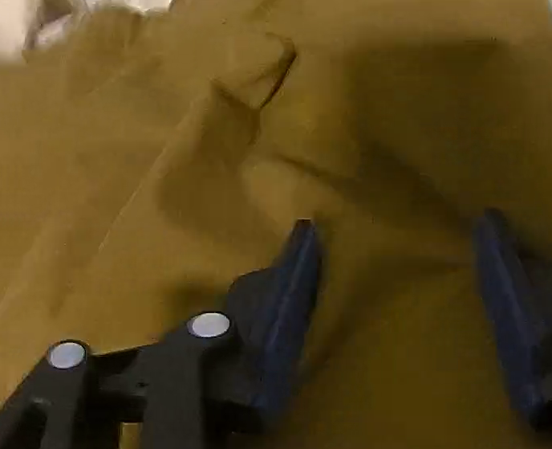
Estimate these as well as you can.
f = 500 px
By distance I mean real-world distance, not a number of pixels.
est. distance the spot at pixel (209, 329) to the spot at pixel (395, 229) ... 5.6 centimeters
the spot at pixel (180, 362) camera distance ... 7.9 centimeters
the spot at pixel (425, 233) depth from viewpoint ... 11.7 centimeters
